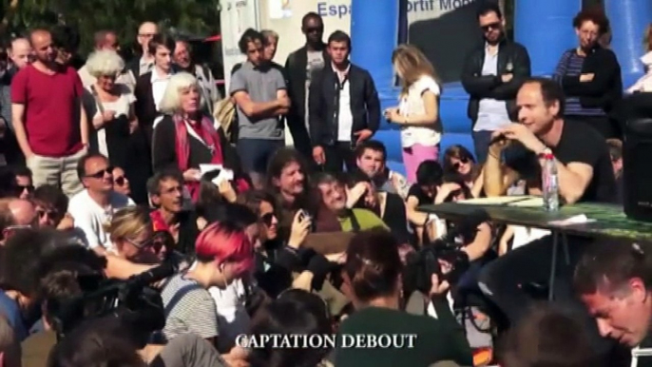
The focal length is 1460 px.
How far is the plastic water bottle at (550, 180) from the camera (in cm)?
639.5
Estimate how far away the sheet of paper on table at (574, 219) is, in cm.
589.5
